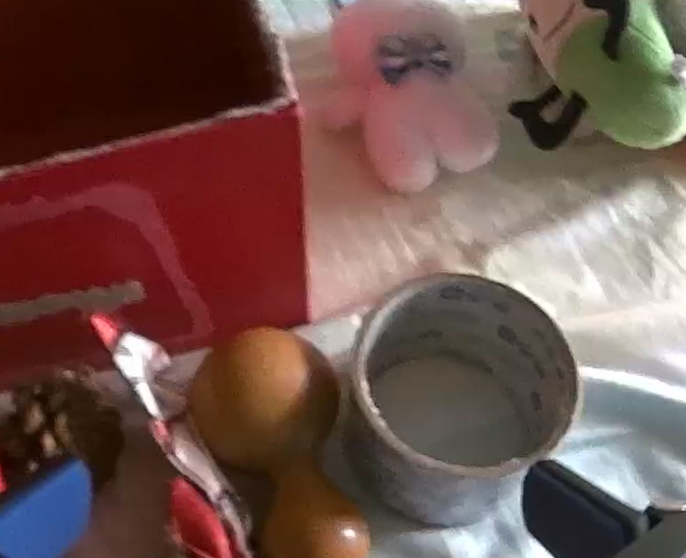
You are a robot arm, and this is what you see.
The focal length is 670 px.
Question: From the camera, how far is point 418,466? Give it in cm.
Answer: 21.1 cm

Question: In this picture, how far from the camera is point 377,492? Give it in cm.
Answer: 25.1 cm

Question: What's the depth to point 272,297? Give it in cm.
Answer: 28.2 cm

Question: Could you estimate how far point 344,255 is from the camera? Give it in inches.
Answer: 13.1 in

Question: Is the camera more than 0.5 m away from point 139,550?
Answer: No

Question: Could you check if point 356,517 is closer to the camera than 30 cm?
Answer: Yes

